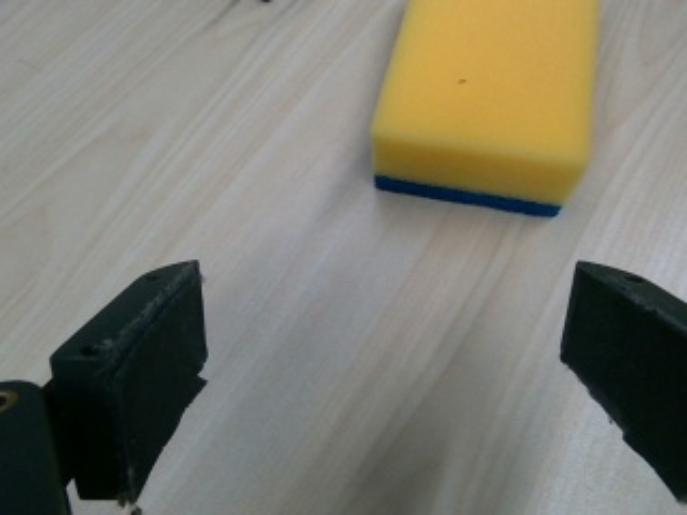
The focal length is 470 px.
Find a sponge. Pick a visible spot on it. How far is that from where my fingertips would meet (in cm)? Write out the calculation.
Where the fingertips would meet: at (383, 288), depth ≈ 11.4 cm
Sponge: at (484, 121), depth ≈ 15.1 cm
Forward = object depth − fingertip depth = 15.1 − 11.4 = 3.7 cm
Right of the fingertips ≈ 3.6 cm
Down from the fingertips ≈ -5.2 cm
Total distance = √(forward² + right² + down²) = √(3.7² + 3.6² + (-5.2)²) = 7.3 cm
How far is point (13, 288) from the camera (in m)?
0.184
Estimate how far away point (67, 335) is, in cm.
17.3
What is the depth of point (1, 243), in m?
0.193
